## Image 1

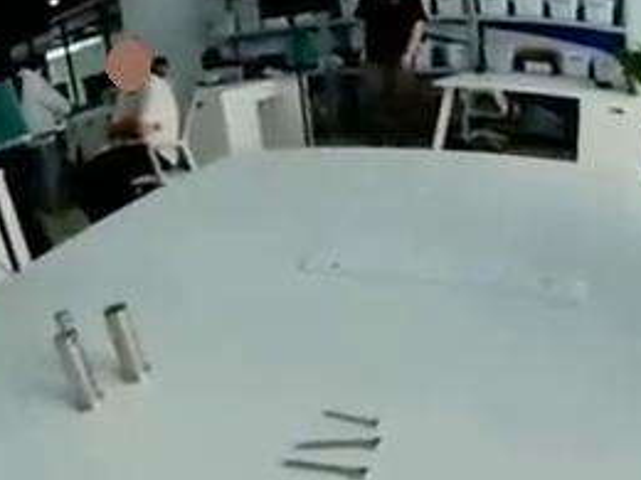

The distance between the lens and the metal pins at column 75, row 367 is 36.5 centimeters.
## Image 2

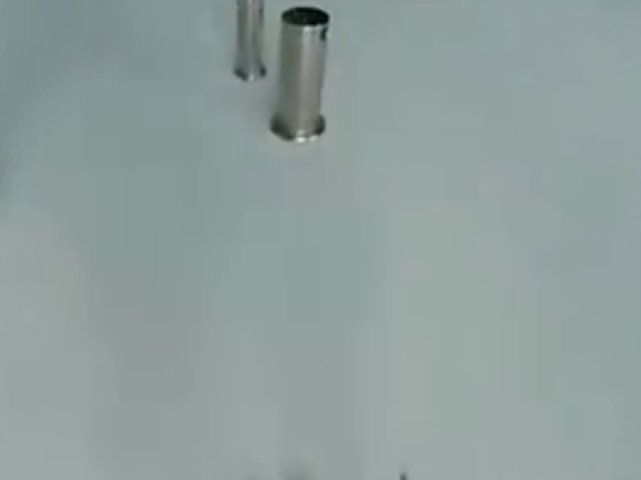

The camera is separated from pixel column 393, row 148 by 25.4 centimeters.
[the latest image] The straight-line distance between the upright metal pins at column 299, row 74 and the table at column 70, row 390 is 15.8 centimeters.
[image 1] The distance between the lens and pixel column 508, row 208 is 71.1 centimeters.
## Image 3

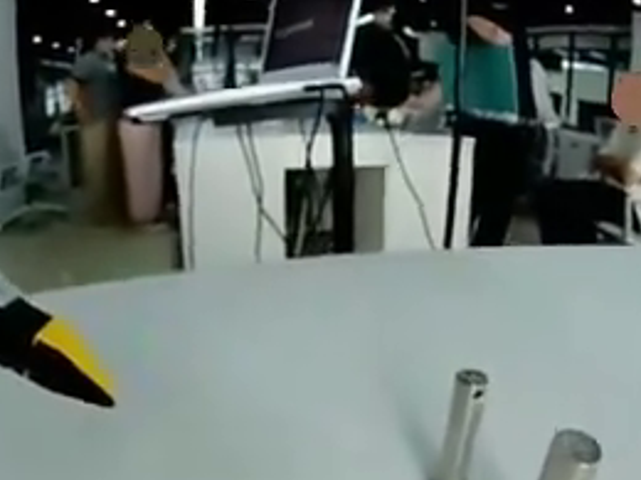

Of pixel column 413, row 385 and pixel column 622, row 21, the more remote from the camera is pixel column 622, row 21.
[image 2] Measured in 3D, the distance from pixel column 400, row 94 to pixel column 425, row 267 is 11.8 centimeters.
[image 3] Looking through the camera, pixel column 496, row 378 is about 31.5 centimeters away.
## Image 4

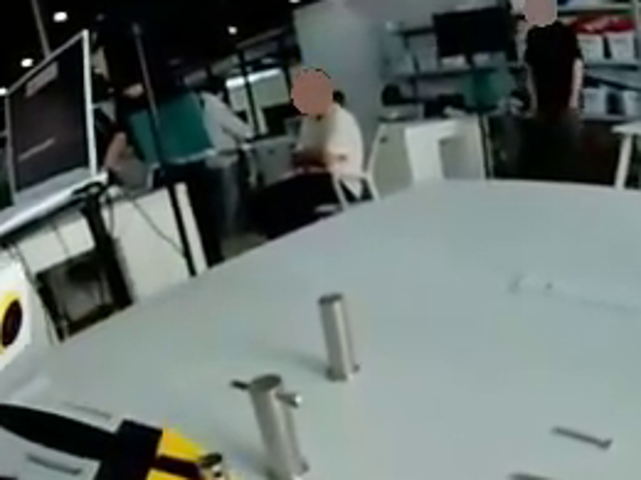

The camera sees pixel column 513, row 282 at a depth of 53.1 centimeters.
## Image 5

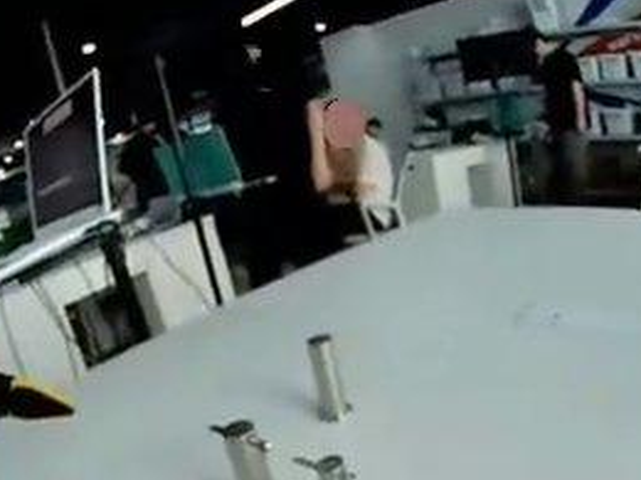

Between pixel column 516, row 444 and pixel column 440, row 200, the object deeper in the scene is pixel column 440, row 200.
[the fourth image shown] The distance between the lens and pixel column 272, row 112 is 591.3 centimeters.
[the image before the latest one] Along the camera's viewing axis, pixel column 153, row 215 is 216.6 centimeters out.
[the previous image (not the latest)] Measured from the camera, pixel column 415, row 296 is 52.9 centimeters away.
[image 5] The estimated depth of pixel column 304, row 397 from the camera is 42.6 centimeters.
